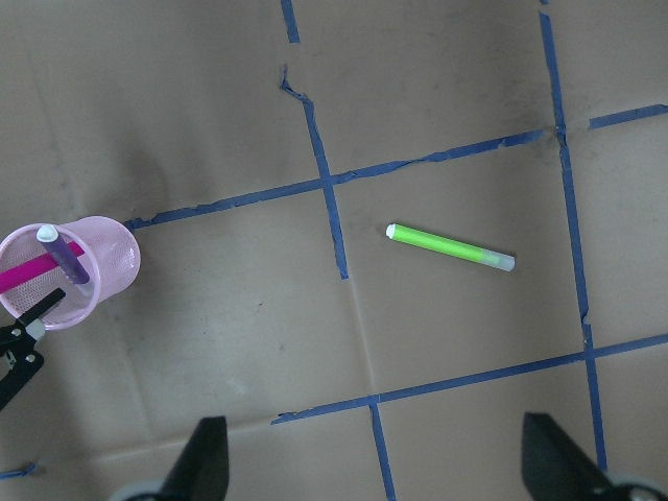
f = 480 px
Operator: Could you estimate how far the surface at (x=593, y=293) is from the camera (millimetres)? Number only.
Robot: 508
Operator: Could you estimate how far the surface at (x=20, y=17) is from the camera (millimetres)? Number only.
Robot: 455
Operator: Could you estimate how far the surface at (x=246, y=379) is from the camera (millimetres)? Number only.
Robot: 518
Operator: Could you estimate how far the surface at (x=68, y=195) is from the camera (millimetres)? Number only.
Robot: 484
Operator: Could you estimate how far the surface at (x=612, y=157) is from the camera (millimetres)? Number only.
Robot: 484
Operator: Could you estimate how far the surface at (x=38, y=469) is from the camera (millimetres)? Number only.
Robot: 533
